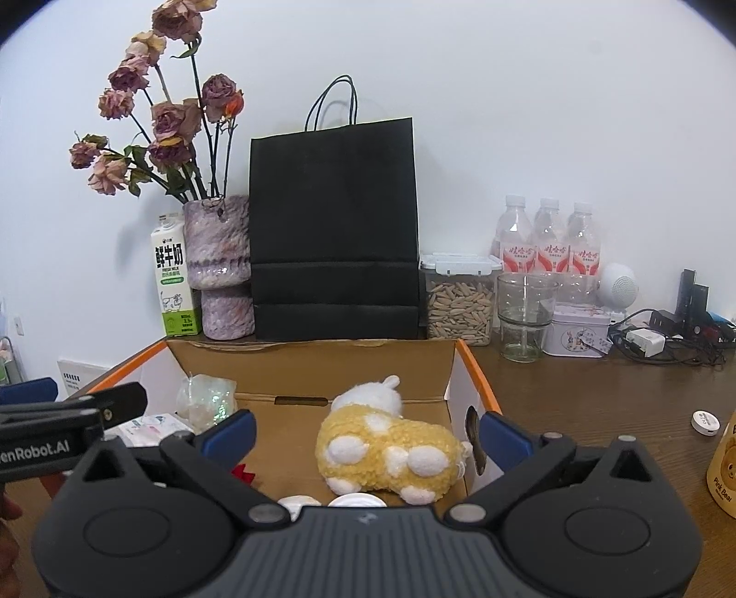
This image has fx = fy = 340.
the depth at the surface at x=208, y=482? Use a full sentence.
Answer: In camera coordinates, the surface at x=208, y=482 has a depth of 6.4 cm.
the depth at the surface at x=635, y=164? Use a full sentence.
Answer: In camera coordinates, the surface at x=635, y=164 has a depth of 42.2 cm.
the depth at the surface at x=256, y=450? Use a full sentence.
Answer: In camera coordinates, the surface at x=256, y=450 has a depth of 27.5 cm.
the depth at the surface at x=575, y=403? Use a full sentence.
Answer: In camera coordinates, the surface at x=575, y=403 has a depth of 31.8 cm.
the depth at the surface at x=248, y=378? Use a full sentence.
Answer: In camera coordinates, the surface at x=248, y=378 has a depth of 35.1 cm.
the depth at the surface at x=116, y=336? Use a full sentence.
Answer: In camera coordinates, the surface at x=116, y=336 has a depth of 74.8 cm.
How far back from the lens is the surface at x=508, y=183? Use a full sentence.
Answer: The surface at x=508, y=183 has a depth from the camera of 49.1 cm.
